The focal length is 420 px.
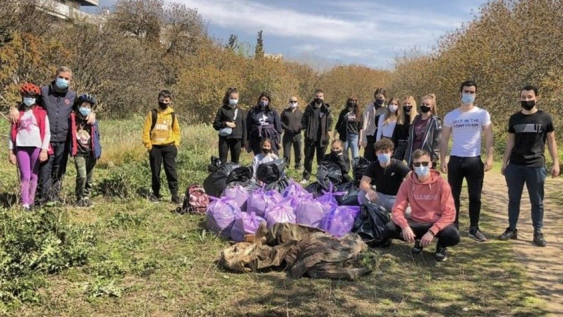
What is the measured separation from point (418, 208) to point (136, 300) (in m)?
2.91

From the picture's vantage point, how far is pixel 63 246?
3848 millimetres

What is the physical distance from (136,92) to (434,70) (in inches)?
602

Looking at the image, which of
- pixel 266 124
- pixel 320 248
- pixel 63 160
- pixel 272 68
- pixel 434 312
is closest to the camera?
pixel 434 312

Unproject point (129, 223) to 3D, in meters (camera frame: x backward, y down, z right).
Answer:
(-5.07, 0.78, -1.81)

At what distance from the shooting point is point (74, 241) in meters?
3.99

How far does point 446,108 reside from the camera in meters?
18.4

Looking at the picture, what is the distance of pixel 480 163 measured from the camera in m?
4.91

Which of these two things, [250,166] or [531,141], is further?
[250,166]

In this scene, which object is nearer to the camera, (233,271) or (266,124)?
(233,271)

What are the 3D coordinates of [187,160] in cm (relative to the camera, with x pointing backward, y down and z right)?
(-905, 4, -201)

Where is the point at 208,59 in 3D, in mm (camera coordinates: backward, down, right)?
(-25609, -5974, -4430)

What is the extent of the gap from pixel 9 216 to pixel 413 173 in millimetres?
4097

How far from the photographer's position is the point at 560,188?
8930 millimetres

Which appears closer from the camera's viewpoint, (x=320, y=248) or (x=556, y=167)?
(x=320, y=248)

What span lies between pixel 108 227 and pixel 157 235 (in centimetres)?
61

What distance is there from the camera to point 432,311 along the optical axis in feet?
11.0

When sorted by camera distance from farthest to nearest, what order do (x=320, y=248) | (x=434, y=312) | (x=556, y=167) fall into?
(x=556, y=167) → (x=320, y=248) → (x=434, y=312)

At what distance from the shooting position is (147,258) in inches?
161

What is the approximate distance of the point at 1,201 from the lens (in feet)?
18.5

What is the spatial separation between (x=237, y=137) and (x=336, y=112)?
27.3 m

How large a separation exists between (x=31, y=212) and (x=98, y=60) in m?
17.0

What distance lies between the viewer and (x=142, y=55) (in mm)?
24328
